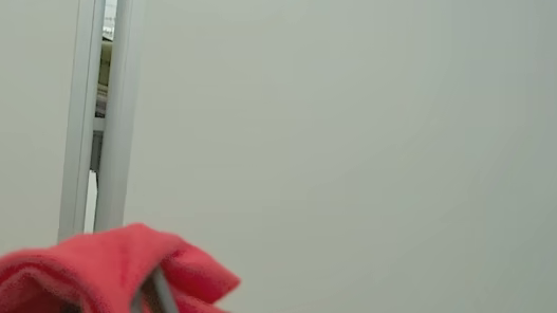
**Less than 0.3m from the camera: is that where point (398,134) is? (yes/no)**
no

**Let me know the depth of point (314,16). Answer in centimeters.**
Maybe 71.4cm.

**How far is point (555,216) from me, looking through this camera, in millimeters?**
It's roughly 911mm from the lens.

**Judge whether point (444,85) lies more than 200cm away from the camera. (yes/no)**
no

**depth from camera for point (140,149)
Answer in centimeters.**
Looks like 61.2cm.

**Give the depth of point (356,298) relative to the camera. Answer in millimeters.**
The depth is 754mm.

